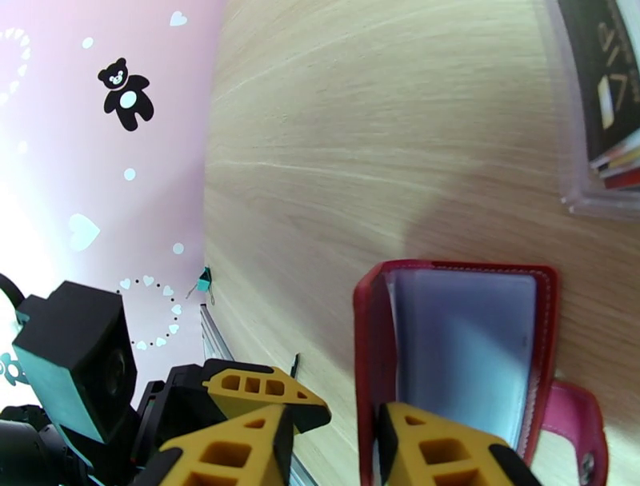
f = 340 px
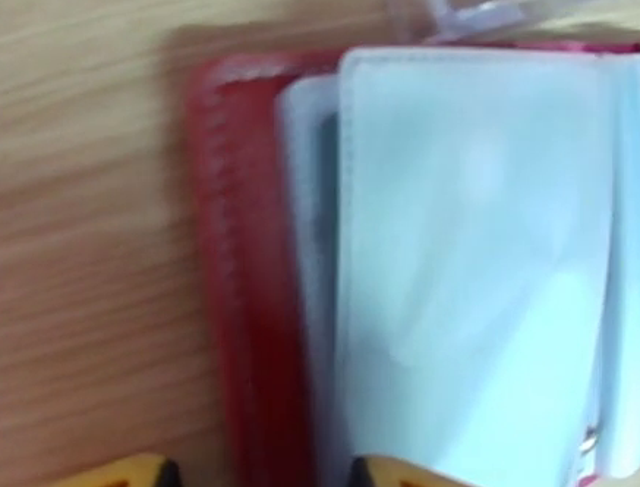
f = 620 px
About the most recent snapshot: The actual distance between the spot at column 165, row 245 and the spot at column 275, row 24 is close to 3.8 centimetres.
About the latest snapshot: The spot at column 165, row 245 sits 9.0 centimetres from the camera.
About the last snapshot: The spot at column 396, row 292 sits 9.3 centimetres from the camera.
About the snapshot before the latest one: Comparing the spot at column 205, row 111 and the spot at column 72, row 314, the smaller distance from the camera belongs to the spot at column 72, row 314.
